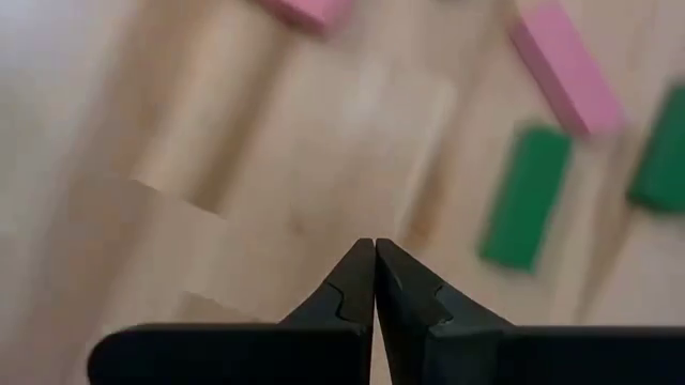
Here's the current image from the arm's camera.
Should the operator aim the camera further left or right to frame the pink block at (x=546, y=36) in the middle?

right

To group a napkin with the pink block at (x=546, y=36), which side of the photo, right or left, should it be placed on?

right

